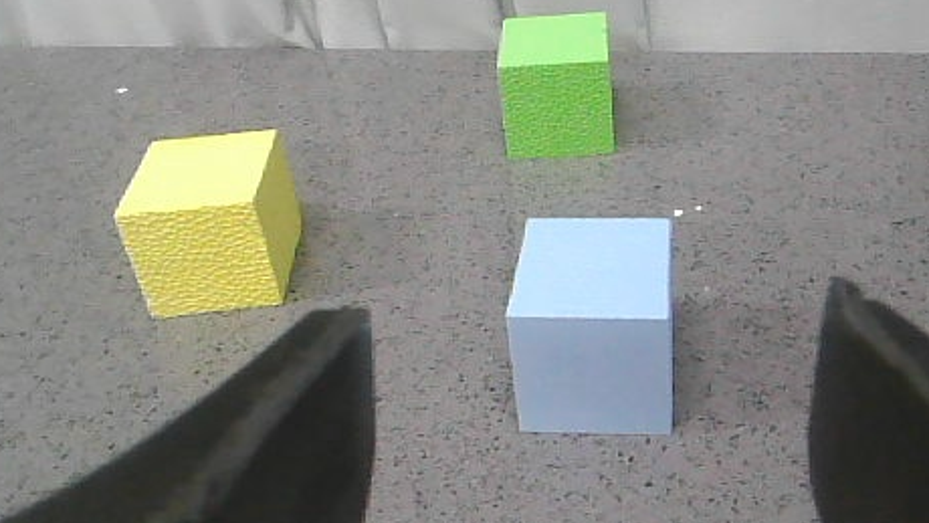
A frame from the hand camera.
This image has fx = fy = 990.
open gripper how much for the green cube at (552, 61) in cm? Answer: 6.0
Looking at this photo, is the block at (207, 217) or the green cube at (552, 61) farther from where the picture was taken? Answer: green cube
Teleop here, how wide is the block at (207, 217) so I can set the jaws in cm? Answer: 8.5
